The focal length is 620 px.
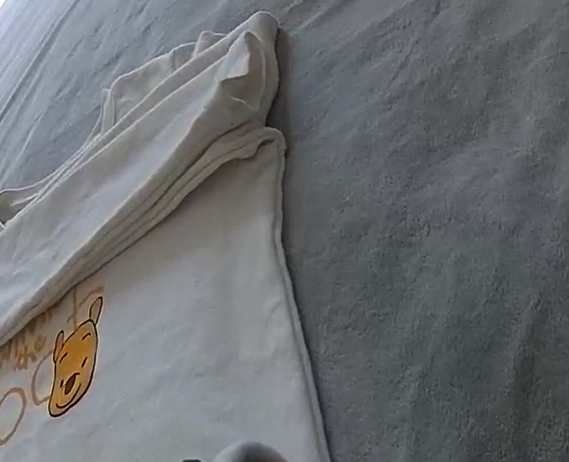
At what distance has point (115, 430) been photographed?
24.6 cm

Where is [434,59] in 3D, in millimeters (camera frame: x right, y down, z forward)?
(62, -72, 247)

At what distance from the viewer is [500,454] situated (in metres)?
0.149

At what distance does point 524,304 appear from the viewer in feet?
0.549

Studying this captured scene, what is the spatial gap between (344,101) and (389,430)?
0.150 m

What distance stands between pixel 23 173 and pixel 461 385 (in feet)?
1.413

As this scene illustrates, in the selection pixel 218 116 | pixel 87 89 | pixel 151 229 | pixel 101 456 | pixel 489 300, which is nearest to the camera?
pixel 489 300

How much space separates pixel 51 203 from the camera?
389 millimetres

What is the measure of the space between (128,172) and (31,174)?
18.0 centimetres

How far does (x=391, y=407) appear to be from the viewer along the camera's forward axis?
0.581ft

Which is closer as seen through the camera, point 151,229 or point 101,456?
point 101,456

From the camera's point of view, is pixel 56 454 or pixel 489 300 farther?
pixel 56 454

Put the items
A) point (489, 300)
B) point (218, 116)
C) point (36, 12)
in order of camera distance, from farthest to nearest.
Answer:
point (36, 12) > point (218, 116) > point (489, 300)

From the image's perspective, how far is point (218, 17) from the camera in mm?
398

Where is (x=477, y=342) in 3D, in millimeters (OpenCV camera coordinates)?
(55, 30, 171)

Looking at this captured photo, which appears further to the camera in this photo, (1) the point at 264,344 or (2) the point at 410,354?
(1) the point at 264,344

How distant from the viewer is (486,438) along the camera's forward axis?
154 mm

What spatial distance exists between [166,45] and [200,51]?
0.082 meters

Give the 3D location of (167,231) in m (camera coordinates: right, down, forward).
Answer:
(-0.055, 0.000, 0.293)

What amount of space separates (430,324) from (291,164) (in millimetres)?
110

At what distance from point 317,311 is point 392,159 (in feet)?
0.211

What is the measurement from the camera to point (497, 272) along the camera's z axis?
7.03 inches

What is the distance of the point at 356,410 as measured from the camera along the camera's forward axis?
0.604 ft
